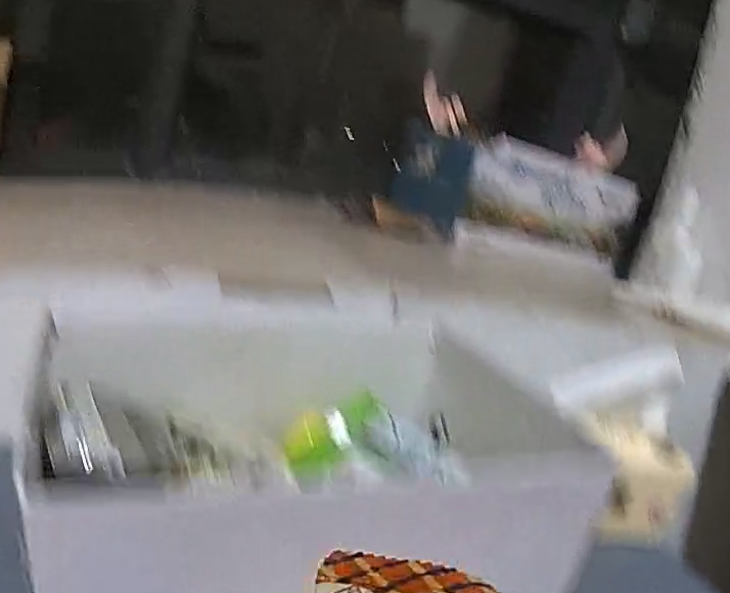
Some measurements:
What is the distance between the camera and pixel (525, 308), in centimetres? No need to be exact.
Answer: 58 centimetres
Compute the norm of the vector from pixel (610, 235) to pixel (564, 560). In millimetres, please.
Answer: 740 millimetres
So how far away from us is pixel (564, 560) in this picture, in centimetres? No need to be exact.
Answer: 31 centimetres
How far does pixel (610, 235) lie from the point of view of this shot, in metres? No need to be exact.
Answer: 0.95 metres
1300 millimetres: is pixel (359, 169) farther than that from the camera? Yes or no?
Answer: no
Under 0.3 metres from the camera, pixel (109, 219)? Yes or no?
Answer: no
